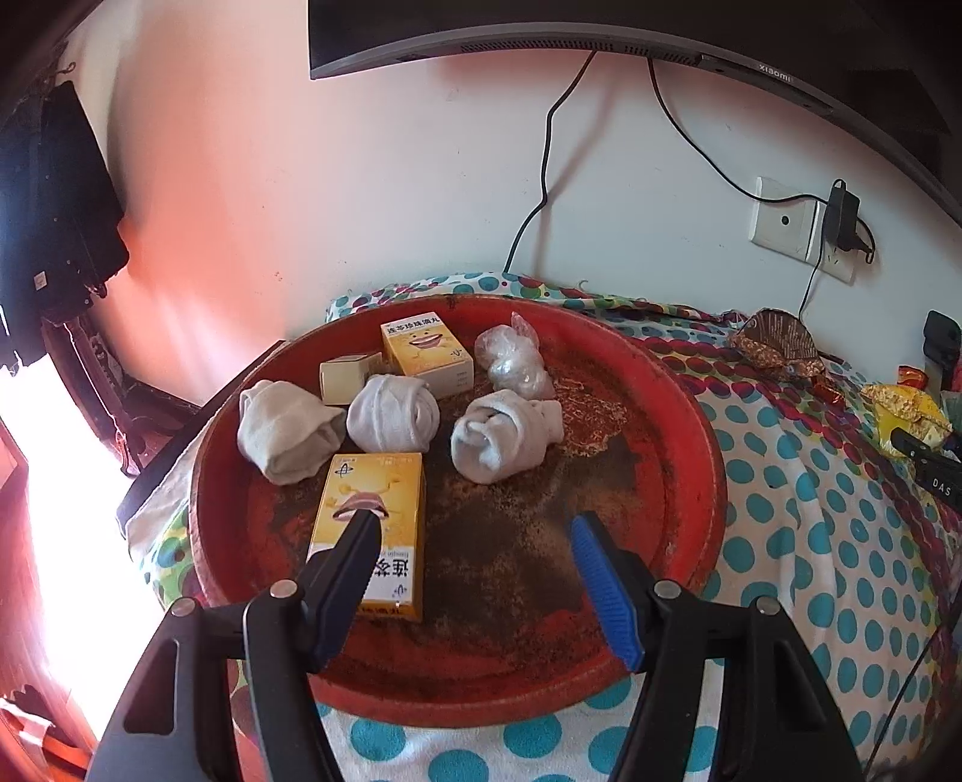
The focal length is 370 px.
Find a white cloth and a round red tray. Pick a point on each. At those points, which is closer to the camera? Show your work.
White cloth: at (502, 435), depth ≈ 20.1 cm
Round red tray: at (509, 642), depth ≈ 14.5 cm
Depths: 14.5 < 20.1
Closer: round red tray
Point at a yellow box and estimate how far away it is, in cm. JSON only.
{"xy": [422, 346], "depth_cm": 27.6}
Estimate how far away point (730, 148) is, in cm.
25.1
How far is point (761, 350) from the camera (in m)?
0.273
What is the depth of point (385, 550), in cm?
15.1
